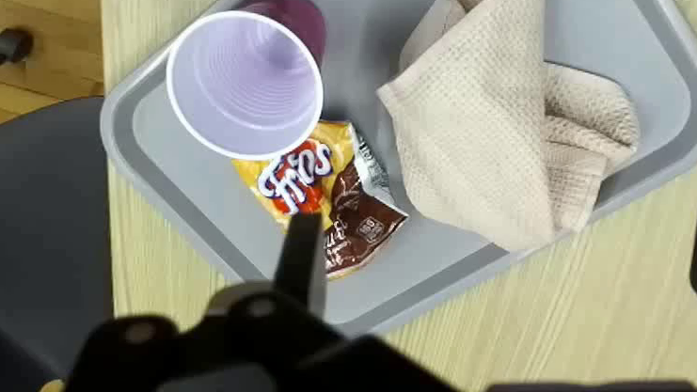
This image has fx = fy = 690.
does the point at <0, 119> sit further than 300 cm away from the lens
Return a boolean.
Answer:
False
How far off is the point at <487, 40> from whoever took this picture, in centimeters? Round it. Number only.
Answer:
42
What's the camera's distance to the point at <483, 104>, in centimeters? Round it. Number only.
Answer:
43
What's the distance between the point at <164, 390> and the point at <483, 104>, in centimeters? Round it. Number only.
Answer:
36
Distance from the point at <550, 18> to the point at <608, 141>, in centimeters? Round it. Number only.
Answer:
10
